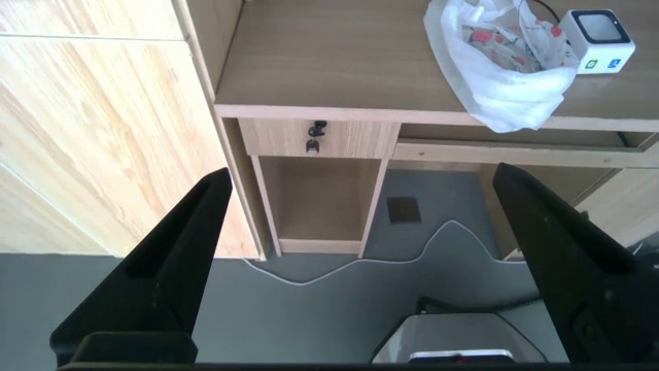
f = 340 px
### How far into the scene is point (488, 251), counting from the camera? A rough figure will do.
Around 119 cm.

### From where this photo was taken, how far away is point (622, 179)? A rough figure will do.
Around 75 cm.

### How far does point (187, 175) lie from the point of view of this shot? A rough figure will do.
Around 71 cm.

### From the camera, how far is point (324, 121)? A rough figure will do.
Around 60 cm.

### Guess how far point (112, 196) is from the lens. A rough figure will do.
Around 78 cm.

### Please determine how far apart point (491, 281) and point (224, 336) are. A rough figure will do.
Around 88 cm.

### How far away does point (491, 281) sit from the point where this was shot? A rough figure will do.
Around 114 cm.

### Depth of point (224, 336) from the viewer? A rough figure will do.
Around 102 cm.

